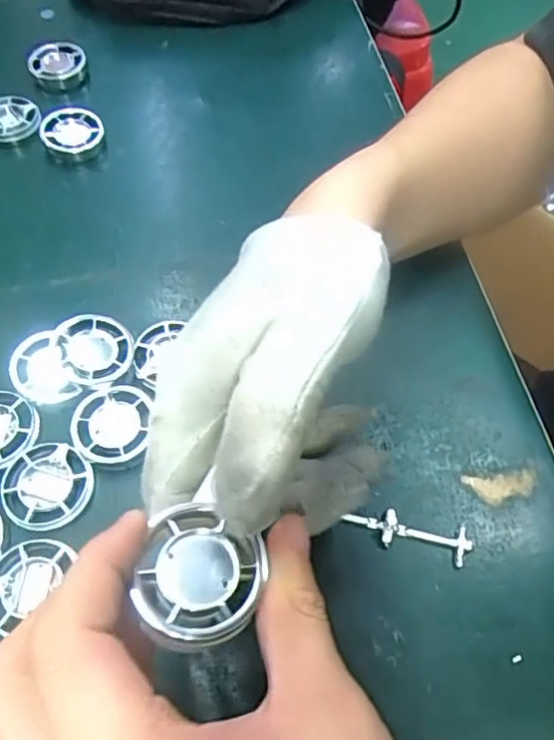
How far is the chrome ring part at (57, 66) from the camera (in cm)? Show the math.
Edges: (26, 66), (87, 66)
Physical size ≈ 4.3 cm
Apparent size = 87 - 26 = 61 px
Focal length ≈ 580 px
Distance = focal length * physical size / apparent size = 580 * 4.3 / 61 = 40.9 cm
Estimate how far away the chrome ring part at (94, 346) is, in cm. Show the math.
Edges: (55, 342), (133, 342)
Physical size ≈ 3.8 cm
Apparent size = 133 - 55 = 78 px
Distance = focal length * physical size / apparent size = 580 * 3.8 / 78 = 28.3 cm
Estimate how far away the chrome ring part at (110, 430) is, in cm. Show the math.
Edges: (69, 426), (148, 426)
Physical size ≈ 3.6 cm
Apparent size = 148 - 69 = 79 px
Distance = focal length * physical size / apparent size = 580 * 3.6 / 79 = 26.4 cm
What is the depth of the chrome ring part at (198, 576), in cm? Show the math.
Edges: (192, 502), (191, 652)
Physical size ≈ 4.3 cm
Apparent size = sqrt((192 - 191)^2 + (652 - 502)^2) = 150 px
Distance = focal length * physical size / apparent size = 580 * 4.3 / 150 = 16.6 cm
